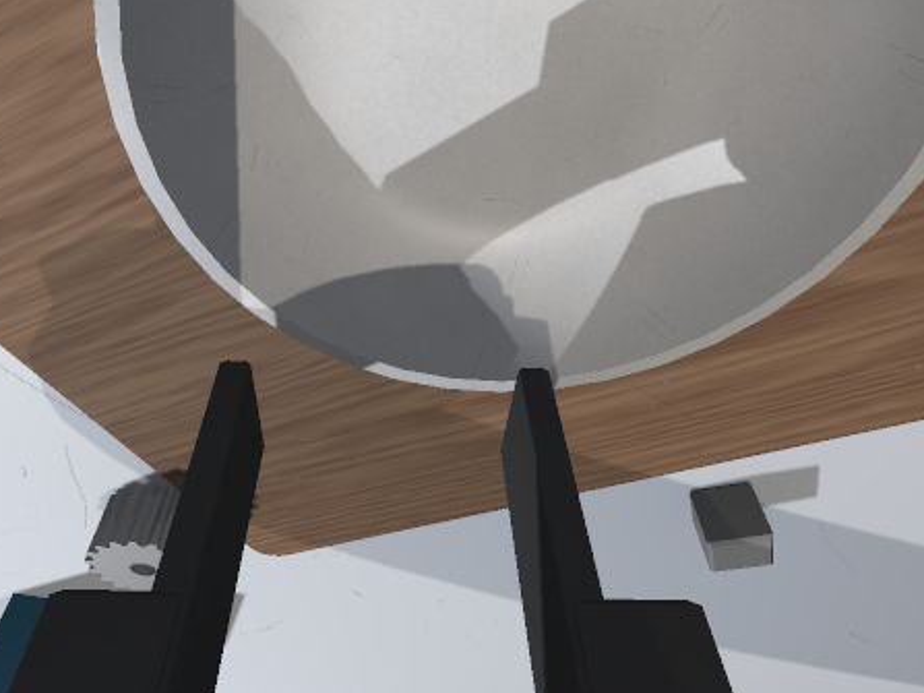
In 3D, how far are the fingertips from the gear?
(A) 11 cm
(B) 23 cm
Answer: A
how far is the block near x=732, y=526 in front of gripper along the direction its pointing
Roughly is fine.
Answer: 2 cm
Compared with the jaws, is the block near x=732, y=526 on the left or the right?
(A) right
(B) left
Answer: A
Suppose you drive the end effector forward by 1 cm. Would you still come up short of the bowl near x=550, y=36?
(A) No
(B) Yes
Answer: B
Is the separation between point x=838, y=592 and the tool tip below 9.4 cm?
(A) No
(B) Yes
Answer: A
